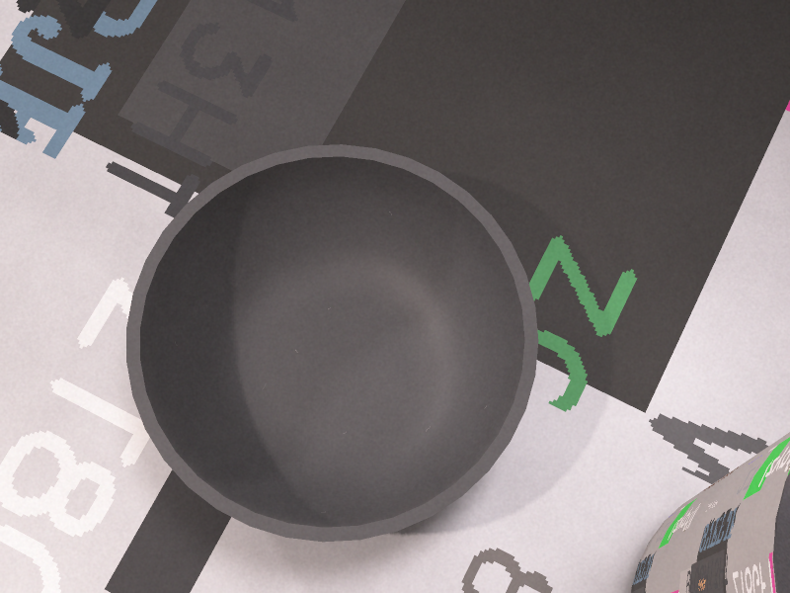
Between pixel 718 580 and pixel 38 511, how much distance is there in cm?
16.3

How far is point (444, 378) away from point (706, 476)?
66 mm

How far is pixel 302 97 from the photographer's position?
13.32 inches

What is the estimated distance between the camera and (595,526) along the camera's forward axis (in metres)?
0.306

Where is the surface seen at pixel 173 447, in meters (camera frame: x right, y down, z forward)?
(-0.047, 0.032, 0.279)

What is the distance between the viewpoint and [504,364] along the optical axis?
0.298 metres

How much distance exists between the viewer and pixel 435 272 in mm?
314

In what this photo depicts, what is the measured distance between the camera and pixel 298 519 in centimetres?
28.5

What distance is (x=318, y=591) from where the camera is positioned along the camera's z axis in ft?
0.987

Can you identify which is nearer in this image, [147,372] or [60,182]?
[147,372]

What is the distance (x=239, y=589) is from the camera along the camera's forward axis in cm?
30.1

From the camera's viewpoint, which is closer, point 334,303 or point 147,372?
point 147,372

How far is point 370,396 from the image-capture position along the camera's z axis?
0.311 metres

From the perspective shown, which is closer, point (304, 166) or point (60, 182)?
point (304, 166)

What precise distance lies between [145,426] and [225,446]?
0.084 ft

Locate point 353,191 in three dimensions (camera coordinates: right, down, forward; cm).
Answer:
(-1.0, -2.5, 31.0)

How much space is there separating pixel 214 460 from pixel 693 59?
0.162m
